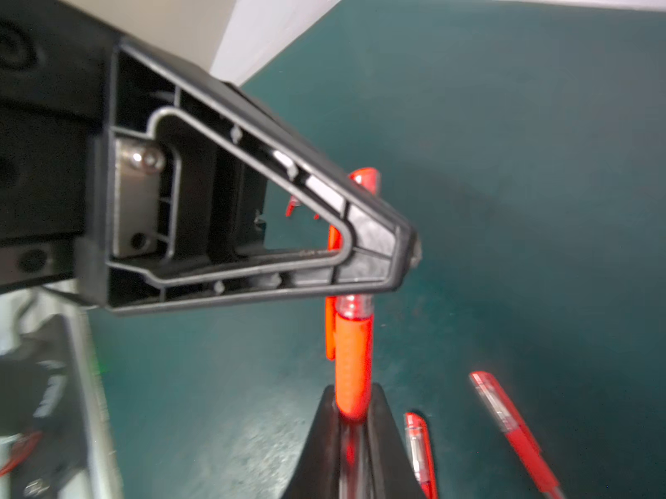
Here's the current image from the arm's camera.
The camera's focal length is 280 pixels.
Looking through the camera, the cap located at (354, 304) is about 7.5 cm away.
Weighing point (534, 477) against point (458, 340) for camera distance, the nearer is point (534, 477).
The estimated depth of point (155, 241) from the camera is 8.6 cm.
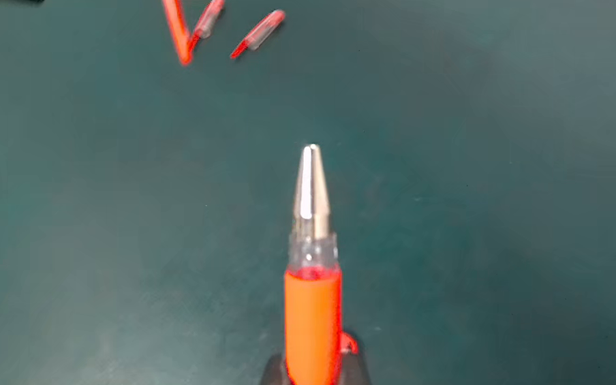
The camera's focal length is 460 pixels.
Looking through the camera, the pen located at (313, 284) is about 8.1 cm away.
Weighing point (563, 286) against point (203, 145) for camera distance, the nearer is point (563, 286).
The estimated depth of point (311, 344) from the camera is 8.5 cm.
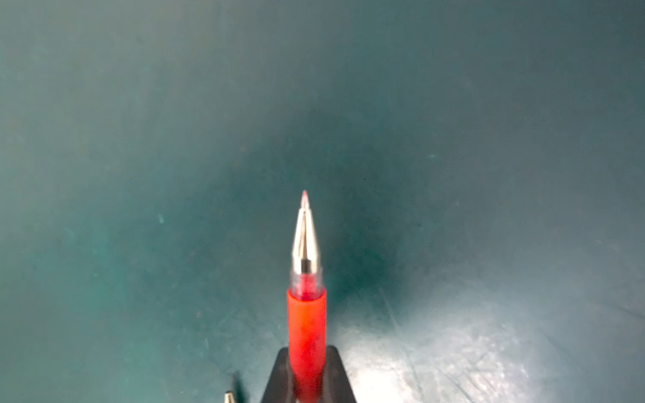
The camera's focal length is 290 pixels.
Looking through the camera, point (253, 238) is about 12.4 cm away.
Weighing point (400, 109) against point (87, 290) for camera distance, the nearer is point (400, 109).
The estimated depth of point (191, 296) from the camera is 12.9 cm.
